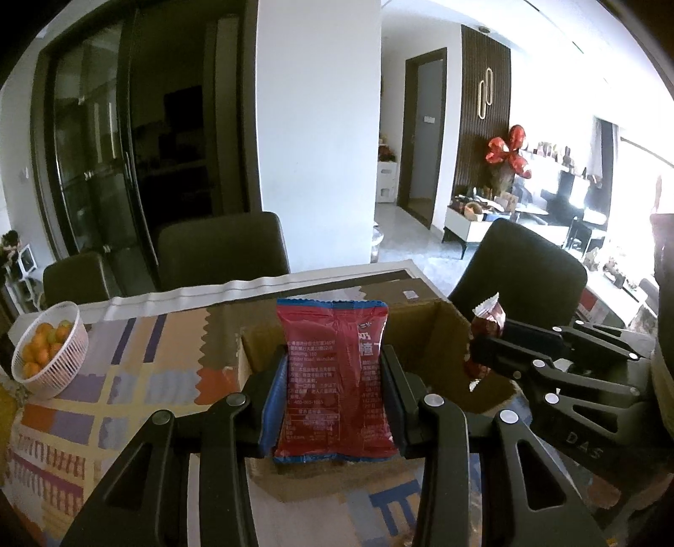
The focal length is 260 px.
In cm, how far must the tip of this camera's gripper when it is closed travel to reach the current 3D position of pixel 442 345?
21.8

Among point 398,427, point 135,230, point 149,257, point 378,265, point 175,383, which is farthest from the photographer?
point 149,257

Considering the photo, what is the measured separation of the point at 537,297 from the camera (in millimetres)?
554

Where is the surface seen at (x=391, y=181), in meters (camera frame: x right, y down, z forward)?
(0.809, -1.459, 3.344)

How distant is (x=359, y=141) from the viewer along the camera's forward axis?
3.793 ft

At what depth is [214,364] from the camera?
1.261ft

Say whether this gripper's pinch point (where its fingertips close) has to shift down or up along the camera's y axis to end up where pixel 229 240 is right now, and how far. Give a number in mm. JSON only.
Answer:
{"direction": "up", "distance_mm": 157}

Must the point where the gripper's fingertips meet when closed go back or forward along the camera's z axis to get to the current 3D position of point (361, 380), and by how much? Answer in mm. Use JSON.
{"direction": "back", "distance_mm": 24}

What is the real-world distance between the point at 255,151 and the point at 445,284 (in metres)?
1.63

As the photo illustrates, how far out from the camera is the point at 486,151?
6.584 feet

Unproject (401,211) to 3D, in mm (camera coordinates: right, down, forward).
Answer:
(904, -992, 3279)

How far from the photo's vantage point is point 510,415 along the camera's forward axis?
0.06 metres

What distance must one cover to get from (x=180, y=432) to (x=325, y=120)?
4.281 feet

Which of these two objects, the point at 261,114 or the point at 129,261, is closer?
the point at 261,114

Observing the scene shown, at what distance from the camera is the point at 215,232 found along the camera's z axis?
64.1 centimetres

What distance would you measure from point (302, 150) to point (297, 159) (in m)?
0.05

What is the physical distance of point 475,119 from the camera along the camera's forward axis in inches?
70.94

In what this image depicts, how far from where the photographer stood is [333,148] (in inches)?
45.41

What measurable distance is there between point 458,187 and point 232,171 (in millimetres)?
2064

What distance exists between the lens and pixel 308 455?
0.10 metres

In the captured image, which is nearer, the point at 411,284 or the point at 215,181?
the point at 411,284

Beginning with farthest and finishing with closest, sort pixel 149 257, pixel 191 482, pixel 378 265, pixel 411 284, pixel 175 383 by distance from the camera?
1. pixel 149 257
2. pixel 378 265
3. pixel 411 284
4. pixel 175 383
5. pixel 191 482

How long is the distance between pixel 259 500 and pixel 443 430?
285 millimetres

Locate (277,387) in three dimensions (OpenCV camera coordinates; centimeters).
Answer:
(-2.0, 3.7, 8.8)

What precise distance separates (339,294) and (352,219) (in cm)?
94.4

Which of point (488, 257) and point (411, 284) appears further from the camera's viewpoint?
point (488, 257)

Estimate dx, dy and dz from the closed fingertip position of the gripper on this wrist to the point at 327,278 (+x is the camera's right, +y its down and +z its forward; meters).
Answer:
(-0.013, -0.052, 0.467)
